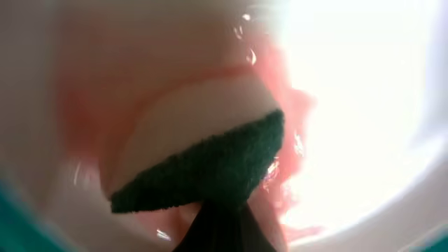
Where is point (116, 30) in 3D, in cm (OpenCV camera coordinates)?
(-3.4, -3.0, 7.1)

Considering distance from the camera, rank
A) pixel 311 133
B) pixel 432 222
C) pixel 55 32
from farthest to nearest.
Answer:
pixel 432 222, pixel 311 133, pixel 55 32

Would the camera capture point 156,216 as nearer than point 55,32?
No

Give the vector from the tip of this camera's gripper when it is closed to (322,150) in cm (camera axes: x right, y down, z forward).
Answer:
(4.2, -2.4, 0.1)

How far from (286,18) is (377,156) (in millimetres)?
74

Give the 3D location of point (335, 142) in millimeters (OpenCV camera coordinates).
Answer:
(46, 7, 95)

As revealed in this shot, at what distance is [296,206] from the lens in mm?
109

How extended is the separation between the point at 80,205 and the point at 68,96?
4.9cm

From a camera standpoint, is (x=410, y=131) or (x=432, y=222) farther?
(x=432, y=222)

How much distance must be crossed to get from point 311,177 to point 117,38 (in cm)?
9.4

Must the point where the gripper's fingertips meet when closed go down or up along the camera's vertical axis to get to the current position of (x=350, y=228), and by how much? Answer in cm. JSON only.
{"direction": "down", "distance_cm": 2.1}

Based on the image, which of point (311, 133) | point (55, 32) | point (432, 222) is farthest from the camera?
point (432, 222)

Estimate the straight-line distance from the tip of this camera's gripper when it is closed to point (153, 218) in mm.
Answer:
35

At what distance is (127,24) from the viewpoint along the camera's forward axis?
2.76 inches

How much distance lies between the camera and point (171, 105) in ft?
0.266

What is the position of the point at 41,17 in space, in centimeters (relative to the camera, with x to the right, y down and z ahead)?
(-5.6, -3.3, 6.8)

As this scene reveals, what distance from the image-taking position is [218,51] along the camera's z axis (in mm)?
76

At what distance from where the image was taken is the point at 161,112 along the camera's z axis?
82 mm

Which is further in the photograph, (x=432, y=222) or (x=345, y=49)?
(x=432, y=222)

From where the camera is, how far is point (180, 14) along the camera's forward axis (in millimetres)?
70

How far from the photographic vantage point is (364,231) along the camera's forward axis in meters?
0.124

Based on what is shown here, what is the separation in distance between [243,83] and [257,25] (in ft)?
0.063

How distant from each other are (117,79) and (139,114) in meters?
0.014

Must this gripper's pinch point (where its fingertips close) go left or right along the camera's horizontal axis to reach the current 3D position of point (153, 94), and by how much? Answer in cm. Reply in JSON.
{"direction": "left", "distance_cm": 2.5}

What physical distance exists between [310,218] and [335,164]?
3.3 cm

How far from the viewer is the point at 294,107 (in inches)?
3.38

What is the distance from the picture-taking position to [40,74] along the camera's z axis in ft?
0.245
